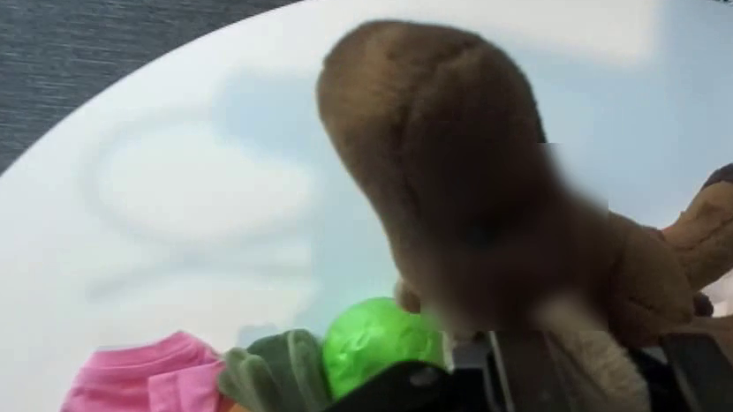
Say whether the point at 252,129 is located less than 30 cm from the camera that shot this. (Y/N)
N.
How far would I have to move to get from the point at 505,360 to the point at 7,76 in a straight line?
Around 155.4 cm.
Is the point at 298,354 farther from the camera than the point at 505,360, or is it the other way around?
The point at 298,354.
Any idea how far the point at 467,358 is from the point at 298,354?
Around 25.2 cm.
The point at 77,37 or the point at 467,358, which one's closer?
The point at 467,358.
Which one is deeper in the image, the point at 7,76 or the point at 88,238?
The point at 7,76.
Distance between the point at 252,129 and the point at 88,238 please
Around 13.8 cm.
